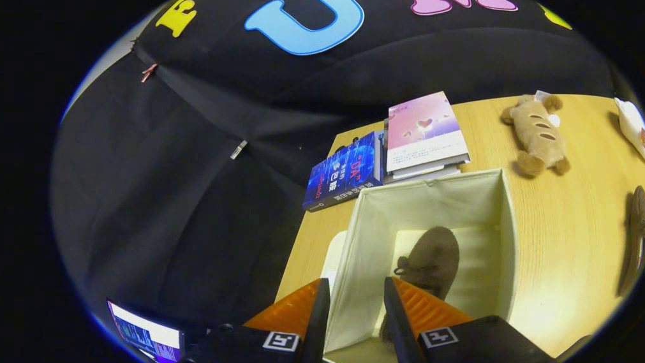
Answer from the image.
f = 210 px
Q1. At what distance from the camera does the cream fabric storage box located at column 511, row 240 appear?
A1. Somewhere near 0.132 meters.

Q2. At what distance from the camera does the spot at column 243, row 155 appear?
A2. Somewhere near 0.937 meters.

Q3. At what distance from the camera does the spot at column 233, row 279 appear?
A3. Somewhere near 0.769 meters.

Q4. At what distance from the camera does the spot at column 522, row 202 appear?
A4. Somewhere near 0.243 meters.

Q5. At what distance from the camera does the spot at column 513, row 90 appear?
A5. Somewhere near 0.370 meters.

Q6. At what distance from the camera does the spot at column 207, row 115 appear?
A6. Somewhere near 0.832 meters.

